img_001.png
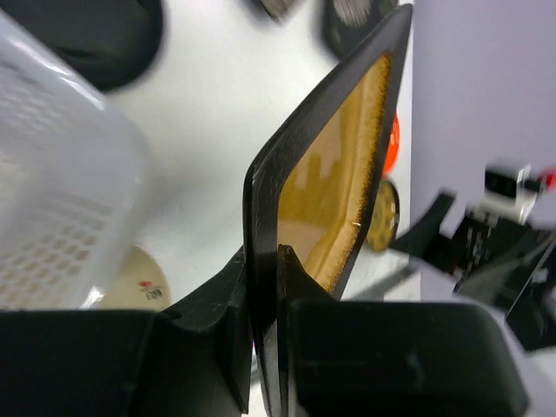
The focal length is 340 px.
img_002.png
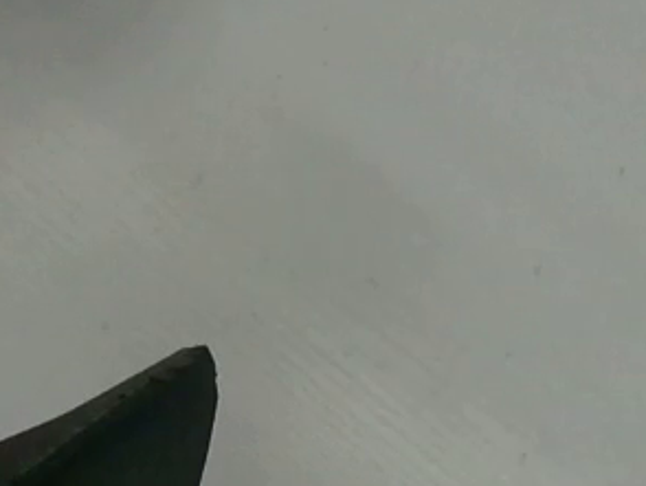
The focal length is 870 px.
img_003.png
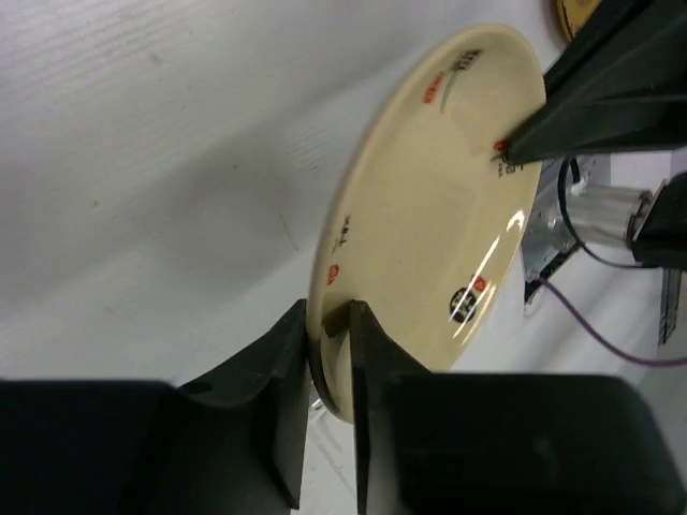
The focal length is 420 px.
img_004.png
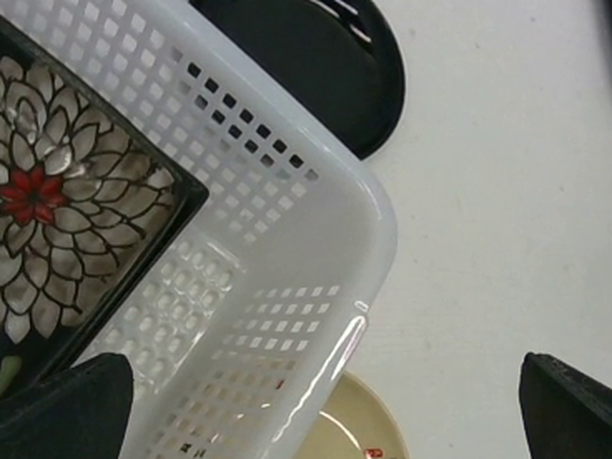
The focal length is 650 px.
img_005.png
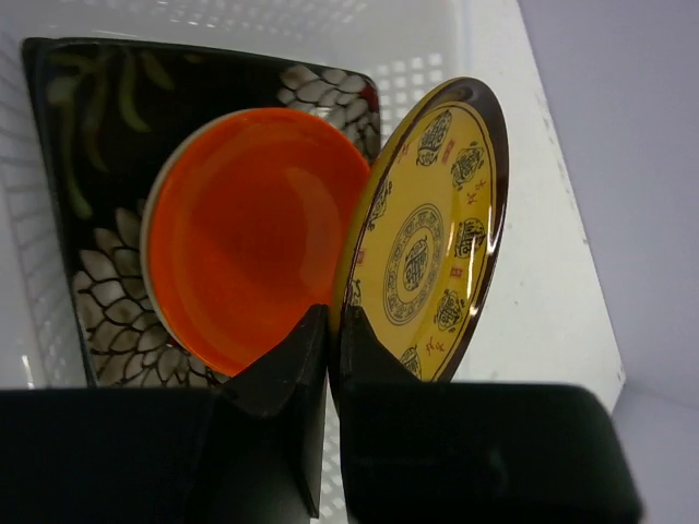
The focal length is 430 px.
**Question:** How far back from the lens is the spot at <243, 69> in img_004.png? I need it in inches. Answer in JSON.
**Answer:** {"answer_in": 11.7}

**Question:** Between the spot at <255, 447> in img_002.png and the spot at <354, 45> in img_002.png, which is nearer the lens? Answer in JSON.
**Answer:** {"answer": "spot at <255, 447> in img_002.png"}

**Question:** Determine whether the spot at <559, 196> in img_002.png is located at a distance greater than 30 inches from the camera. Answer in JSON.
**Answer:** {"answer": false}

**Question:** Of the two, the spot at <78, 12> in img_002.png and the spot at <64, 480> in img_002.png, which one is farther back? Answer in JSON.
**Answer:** {"answer": "spot at <78, 12> in img_002.png"}

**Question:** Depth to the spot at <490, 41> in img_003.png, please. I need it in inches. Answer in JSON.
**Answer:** {"answer_in": 5.2}

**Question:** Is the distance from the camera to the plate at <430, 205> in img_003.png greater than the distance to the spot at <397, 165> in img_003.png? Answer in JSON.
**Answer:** {"answer": true}

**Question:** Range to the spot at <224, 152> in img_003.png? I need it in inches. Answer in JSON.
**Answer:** {"answer_in": 9.3}

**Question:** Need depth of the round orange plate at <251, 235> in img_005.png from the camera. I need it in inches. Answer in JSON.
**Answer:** {"answer_in": 9.0}

